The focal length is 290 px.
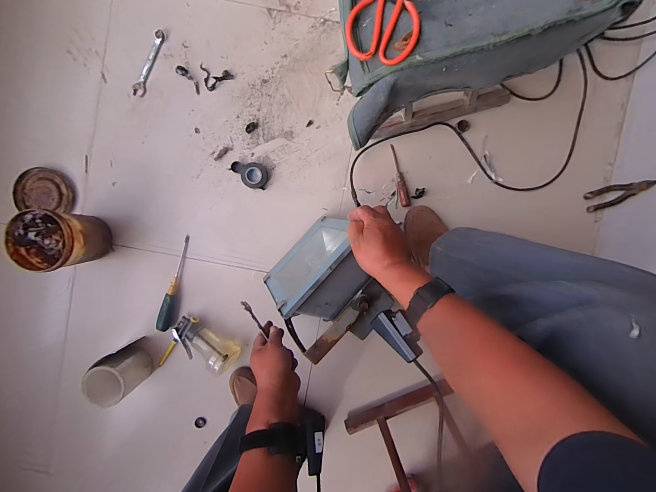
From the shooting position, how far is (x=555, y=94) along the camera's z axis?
2.175ft

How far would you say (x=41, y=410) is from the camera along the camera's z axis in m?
0.73

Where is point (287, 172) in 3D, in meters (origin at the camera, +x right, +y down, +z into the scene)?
(-0.096, -0.174, 0.684)

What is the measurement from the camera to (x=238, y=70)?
0.66m

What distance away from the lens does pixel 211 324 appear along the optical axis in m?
0.71

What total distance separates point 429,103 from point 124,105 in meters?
0.69

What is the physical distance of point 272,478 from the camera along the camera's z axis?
372mm

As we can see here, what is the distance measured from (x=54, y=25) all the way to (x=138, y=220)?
42.8 centimetres

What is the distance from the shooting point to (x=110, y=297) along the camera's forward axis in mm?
786

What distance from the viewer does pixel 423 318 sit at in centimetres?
34.6

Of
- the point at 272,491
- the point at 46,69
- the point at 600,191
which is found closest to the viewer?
the point at 272,491

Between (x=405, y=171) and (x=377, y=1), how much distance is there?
359mm

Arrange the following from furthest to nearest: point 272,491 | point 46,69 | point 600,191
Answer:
point 600,191 > point 46,69 > point 272,491

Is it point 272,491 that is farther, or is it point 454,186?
point 454,186

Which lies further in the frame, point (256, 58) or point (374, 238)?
point (256, 58)

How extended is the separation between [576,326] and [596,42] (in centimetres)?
76.2

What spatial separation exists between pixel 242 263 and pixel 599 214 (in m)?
0.88

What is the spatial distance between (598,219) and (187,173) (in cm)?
99.0

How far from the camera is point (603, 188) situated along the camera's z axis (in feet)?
2.27

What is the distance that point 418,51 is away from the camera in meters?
0.38

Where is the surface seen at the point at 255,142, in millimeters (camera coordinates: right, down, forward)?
(-168, -240, 677)

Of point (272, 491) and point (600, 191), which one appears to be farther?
point (600, 191)

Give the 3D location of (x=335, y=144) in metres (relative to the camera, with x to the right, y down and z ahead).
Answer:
(0.018, -0.238, 0.681)
